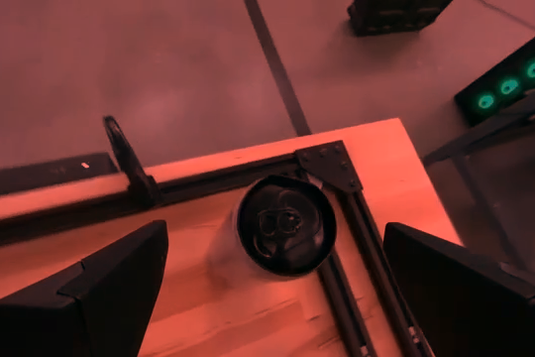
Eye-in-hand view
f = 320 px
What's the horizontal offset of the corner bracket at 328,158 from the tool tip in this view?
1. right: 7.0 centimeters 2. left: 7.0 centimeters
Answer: 1
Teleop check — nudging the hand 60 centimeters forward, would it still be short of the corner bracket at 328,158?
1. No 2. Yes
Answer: 1
